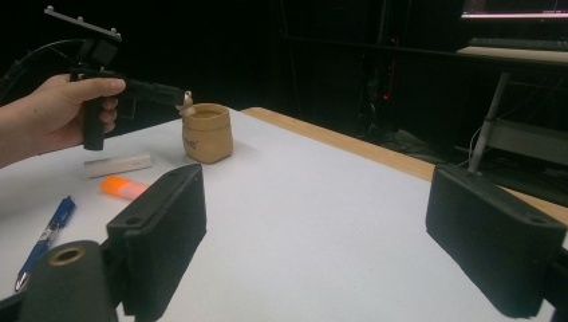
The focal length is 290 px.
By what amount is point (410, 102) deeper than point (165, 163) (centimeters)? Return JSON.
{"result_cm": 154.0}

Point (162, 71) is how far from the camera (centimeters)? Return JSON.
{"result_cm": 116.7}

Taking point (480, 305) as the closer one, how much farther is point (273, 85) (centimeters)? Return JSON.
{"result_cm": 137.9}

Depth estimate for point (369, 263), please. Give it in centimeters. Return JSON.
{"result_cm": 28.6}

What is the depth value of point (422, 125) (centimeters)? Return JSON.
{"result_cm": 194.4}

